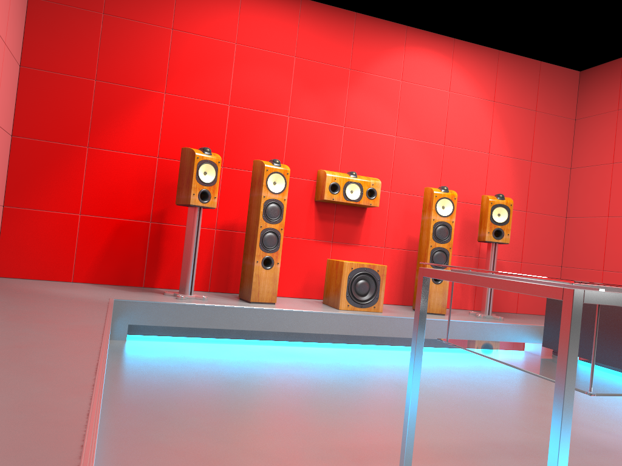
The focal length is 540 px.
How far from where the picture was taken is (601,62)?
525 centimetres

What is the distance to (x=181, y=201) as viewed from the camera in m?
3.74

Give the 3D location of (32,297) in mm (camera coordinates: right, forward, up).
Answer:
(-1570, 3037, -361)

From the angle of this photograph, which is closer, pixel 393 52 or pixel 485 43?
pixel 393 52

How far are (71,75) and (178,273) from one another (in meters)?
1.65

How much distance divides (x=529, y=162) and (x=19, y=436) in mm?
5117

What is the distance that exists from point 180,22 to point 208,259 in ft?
6.07

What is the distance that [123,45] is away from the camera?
13.2 feet

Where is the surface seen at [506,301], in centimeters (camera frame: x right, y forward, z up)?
(190, 522, -67)

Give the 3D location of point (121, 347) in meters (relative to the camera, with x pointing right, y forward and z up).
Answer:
(-1.09, 3.11, -0.66)

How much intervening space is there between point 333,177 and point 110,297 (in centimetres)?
194

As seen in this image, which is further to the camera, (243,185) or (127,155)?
(243,185)

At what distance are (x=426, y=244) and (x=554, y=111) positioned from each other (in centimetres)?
222

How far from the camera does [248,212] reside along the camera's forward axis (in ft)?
13.2

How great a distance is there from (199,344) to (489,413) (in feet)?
5.91

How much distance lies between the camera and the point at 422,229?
4.51 metres

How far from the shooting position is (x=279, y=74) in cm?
443

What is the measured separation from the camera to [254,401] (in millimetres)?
2352

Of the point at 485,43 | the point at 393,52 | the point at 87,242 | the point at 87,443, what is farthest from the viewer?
the point at 485,43

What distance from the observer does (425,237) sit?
14.5 feet

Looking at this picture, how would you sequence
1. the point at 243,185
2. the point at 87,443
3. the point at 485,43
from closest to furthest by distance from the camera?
the point at 87,443
the point at 243,185
the point at 485,43

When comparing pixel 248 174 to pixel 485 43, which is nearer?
pixel 248 174

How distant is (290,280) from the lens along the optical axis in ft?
14.7
